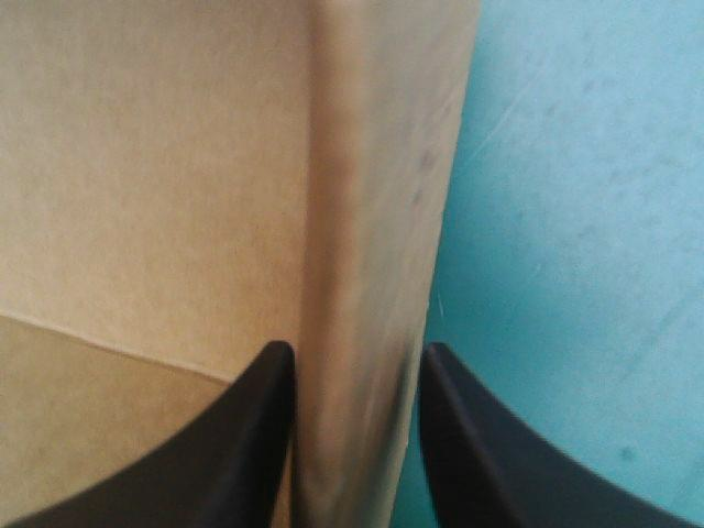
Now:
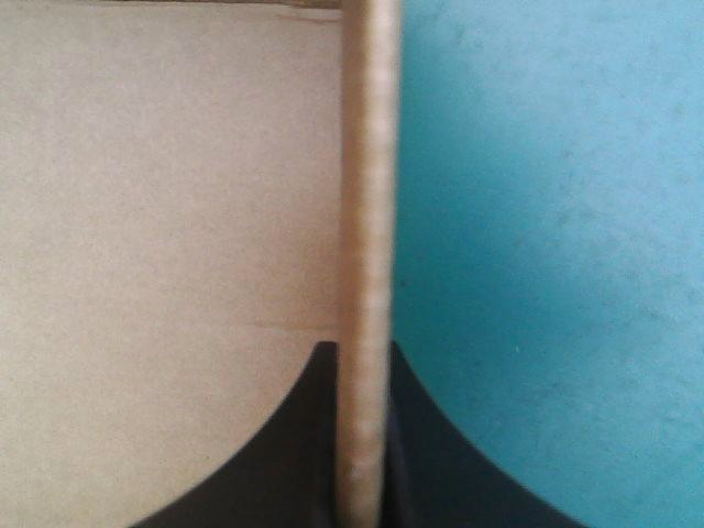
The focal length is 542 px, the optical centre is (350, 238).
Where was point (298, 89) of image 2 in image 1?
out of view
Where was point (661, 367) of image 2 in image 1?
[683, 205]
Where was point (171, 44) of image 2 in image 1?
out of view
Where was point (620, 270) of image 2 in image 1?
[646, 121]
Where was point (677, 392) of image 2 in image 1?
[697, 225]
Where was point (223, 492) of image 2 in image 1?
on the gripper
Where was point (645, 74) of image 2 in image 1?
out of view
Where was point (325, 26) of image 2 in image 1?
out of view
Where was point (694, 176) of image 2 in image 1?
out of view
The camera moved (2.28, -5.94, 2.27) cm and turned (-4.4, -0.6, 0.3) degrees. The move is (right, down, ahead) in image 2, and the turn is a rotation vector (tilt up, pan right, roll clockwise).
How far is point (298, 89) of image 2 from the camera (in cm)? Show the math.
Same point in image 1: out of view, so can't triangulate
Depth by eye ≈ 15.3 cm
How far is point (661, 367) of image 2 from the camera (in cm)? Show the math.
Same point in image 1: (683, 205)
Lens distortion: small
With the camera's turn undone = (683, 205) rotated by (4.4, 0.6, -0.3) degrees = (693, 161)
Shift in y = 161 - 367 = -206 px
Pixels from centre = 161 - 238 = -77 px
Depth = (focal length * move down - pixels from centre * move ahead) / shift = (542 * (-5.94) - (-77) * 2.27) / (-206) = (-3219.48 - (-174.79)) / (-206) = -3044.69 / (-206) = 14.8 cm
